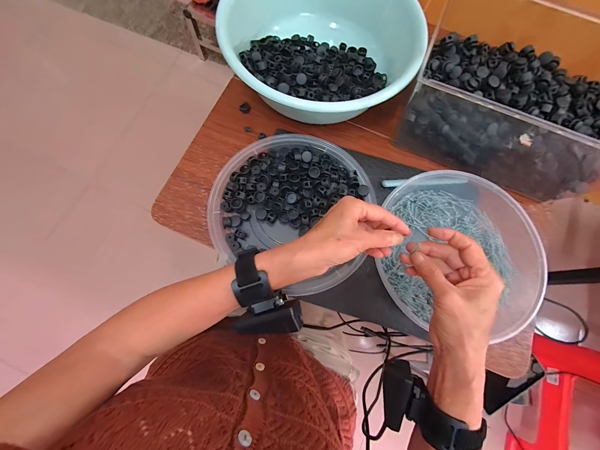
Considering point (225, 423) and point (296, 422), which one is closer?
point (225, 423)

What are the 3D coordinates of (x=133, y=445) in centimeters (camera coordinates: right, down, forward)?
(-10.2, 13.5, 15.9)

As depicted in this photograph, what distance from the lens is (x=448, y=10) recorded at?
0.642 m

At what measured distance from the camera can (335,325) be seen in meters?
0.474

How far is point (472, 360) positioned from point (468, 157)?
29.0 cm

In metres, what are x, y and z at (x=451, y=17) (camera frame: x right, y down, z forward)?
(0.380, -0.519, 0.651)

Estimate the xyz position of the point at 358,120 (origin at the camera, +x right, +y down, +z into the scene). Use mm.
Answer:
(98, -173, 432)

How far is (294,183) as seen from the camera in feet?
1.240

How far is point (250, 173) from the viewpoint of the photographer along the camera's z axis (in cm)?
38.5

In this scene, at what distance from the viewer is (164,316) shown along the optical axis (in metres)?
0.248

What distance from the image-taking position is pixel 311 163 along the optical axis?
38.6 centimetres

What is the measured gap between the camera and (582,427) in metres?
0.854

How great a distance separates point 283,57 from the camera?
0.421 meters

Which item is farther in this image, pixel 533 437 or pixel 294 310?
pixel 533 437

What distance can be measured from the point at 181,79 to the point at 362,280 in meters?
1.348

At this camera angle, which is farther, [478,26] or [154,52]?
[154,52]

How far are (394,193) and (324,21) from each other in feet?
1.085

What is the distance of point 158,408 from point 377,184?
366 mm

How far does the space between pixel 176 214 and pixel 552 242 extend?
1.348 metres

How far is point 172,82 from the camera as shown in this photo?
127.3 centimetres

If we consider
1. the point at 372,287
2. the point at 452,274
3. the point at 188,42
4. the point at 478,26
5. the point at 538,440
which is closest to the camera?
the point at 452,274

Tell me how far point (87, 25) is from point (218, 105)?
131.1cm

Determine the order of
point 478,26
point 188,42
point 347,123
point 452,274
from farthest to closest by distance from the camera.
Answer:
point 188,42 → point 478,26 → point 347,123 → point 452,274
